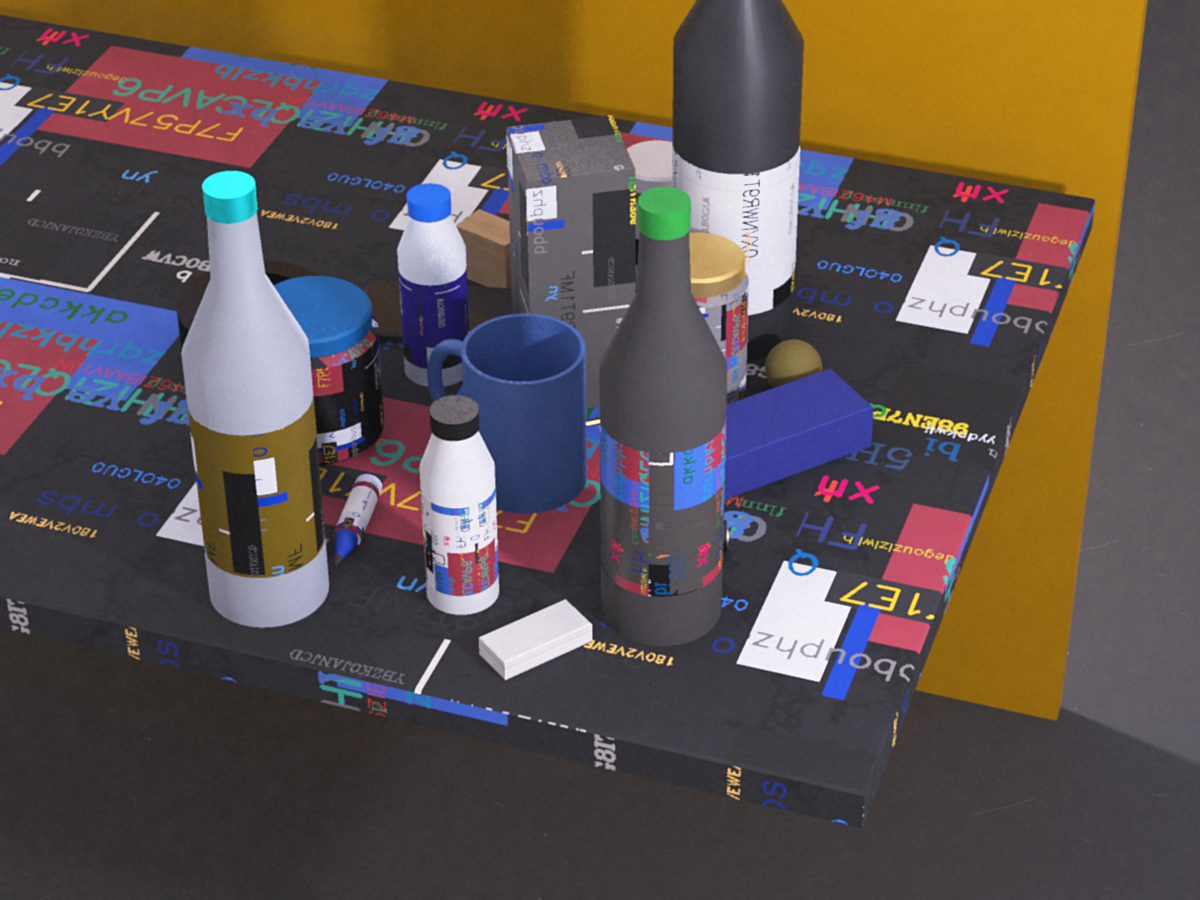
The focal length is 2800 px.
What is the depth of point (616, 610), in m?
1.744
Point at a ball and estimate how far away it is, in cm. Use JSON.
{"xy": [791, 362], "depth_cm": 192.9}
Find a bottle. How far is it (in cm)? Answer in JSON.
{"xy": [662, 445], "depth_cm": 165.1}
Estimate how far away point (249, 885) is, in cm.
241.3
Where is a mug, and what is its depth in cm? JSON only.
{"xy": [526, 413], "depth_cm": 180.3}
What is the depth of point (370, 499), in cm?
184.1
